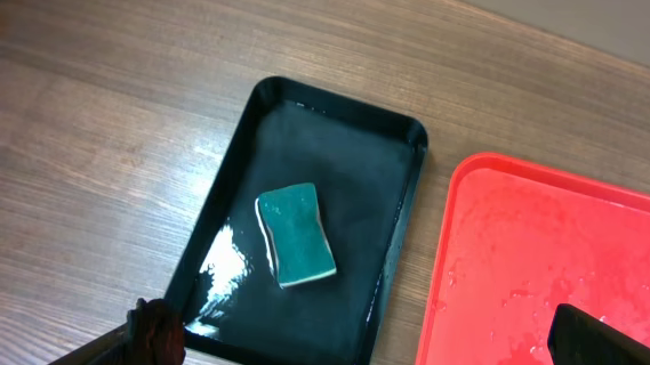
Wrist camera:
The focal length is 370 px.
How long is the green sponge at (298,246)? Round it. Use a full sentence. Tip to tip, the green sponge at (298,246) measures about 0.09 meters.
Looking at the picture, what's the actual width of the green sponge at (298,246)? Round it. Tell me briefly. The green sponge at (298,246) measures 0.05 meters across.
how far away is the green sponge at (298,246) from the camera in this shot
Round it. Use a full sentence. The range from the camera to the green sponge at (298,246) is 0.34 meters.
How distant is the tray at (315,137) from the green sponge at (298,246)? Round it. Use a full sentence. A string stretched from the green sponge at (298,246) to the tray at (315,137) would measure 0.13 meters.
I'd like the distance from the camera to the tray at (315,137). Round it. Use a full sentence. The estimated depth of the tray at (315,137) from the camera is 0.41 meters.
